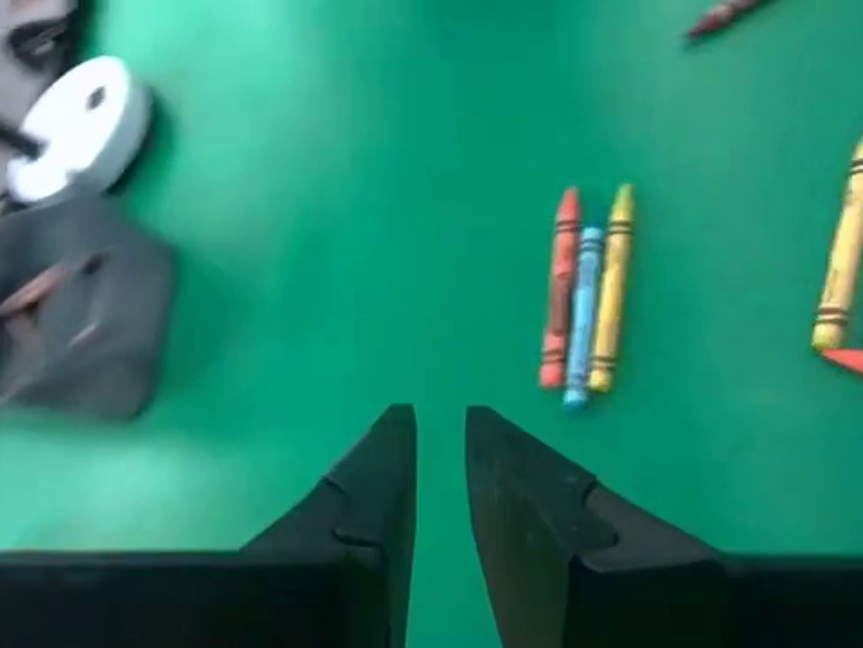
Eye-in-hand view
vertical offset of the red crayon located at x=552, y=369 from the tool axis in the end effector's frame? The up/down move of the end effector in its own frame that lines it up with the red crayon located at x=552, y=369 is 4.3 cm down.
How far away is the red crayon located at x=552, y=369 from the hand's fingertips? The red crayon located at x=552, y=369 lies roughly 14.4 cm from the fingertips.
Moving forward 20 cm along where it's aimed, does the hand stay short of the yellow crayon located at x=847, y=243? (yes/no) No.
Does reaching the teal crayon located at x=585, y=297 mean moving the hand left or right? To line up with the teal crayon located at x=585, y=297, the gripper must shift right.
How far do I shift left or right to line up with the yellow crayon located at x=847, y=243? Seen from the wrist camera, the yellow crayon located at x=847, y=243 is offset from the fingertips by 15.5 cm to the right.
